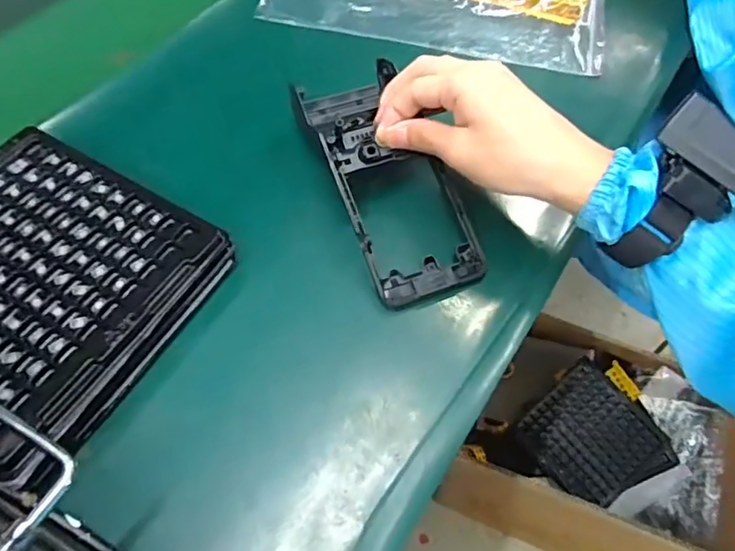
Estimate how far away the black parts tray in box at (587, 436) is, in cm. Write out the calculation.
Edge pixels: (547, 393), (654, 500)
Real size: about 21.9 cm
Size in pixels = sqrt((654 - 547)^2 + (500 - 393)^2) = 151 px
Focal length: about 580 px
Distance = focal length * real size / size in pixels = 580 * 21.9 / 151 = 84.1 cm
